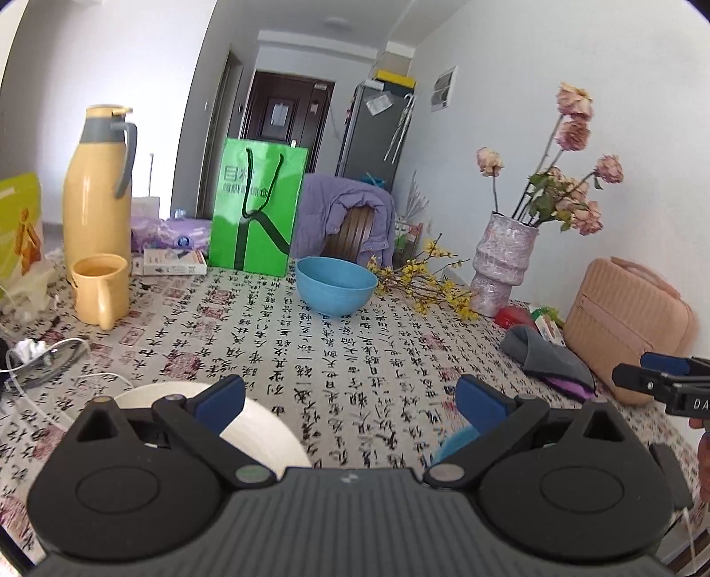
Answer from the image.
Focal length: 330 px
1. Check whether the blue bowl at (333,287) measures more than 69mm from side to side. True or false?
True
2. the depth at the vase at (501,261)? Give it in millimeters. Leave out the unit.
682
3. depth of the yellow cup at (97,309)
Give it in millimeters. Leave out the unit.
344
